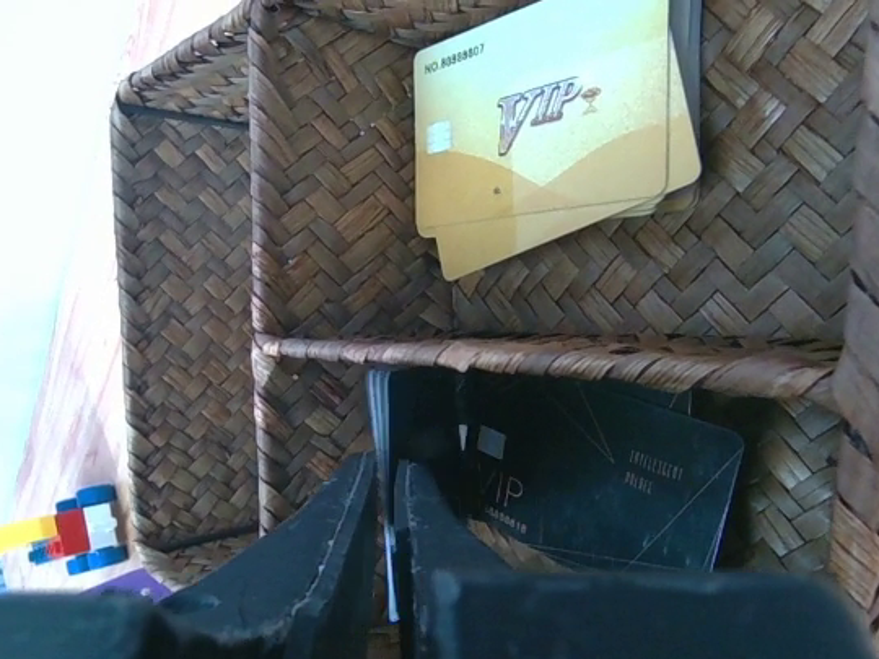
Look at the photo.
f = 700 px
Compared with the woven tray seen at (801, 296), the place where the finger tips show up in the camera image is lower.
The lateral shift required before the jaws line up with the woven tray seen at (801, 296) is 98 millimetres right.
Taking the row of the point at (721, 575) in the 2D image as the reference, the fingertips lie above it.
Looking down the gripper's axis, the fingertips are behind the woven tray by 41 millimetres.
